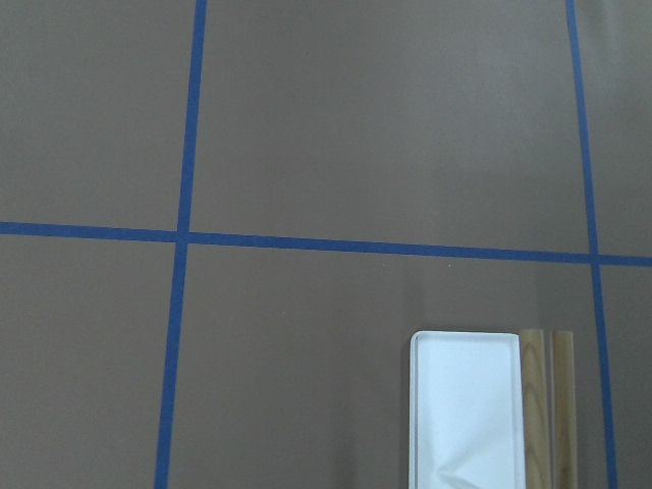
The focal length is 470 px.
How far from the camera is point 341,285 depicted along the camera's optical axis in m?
0.43

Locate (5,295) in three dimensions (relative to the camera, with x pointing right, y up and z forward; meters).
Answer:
(-0.254, -0.039, 0.374)

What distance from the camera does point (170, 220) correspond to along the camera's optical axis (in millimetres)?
408

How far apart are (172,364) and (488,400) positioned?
28.0 centimetres

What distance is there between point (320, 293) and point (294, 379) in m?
0.08

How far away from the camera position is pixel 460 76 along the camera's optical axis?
490 millimetres

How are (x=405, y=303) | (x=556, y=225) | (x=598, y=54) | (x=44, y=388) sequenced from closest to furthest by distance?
(x=44, y=388)
(x=405, y=303)
(x=556, y=225)
(x=598, y=54)

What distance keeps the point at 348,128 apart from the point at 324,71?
0.06 meters

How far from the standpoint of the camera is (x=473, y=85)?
49.1 cm

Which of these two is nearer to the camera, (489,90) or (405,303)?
(405,303)

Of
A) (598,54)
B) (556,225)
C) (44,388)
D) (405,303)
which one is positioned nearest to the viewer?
(44,388)

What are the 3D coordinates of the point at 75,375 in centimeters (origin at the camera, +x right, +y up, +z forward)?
(-19.7, -10.1, 37.3)

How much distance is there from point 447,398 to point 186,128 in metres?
0.34

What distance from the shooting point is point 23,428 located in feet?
1.18

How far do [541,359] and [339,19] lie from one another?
1.207 feet

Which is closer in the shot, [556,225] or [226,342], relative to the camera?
[226,342]

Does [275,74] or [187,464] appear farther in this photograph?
[275,74]

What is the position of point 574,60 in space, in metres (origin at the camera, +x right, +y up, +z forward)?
(0.273, 0.206, 0.522)

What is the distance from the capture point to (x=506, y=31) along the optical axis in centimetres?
51.2

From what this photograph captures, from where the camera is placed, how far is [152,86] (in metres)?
0.43

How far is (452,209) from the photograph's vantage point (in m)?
0.46

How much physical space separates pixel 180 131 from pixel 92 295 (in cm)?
16.0

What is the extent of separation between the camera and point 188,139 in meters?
0.42
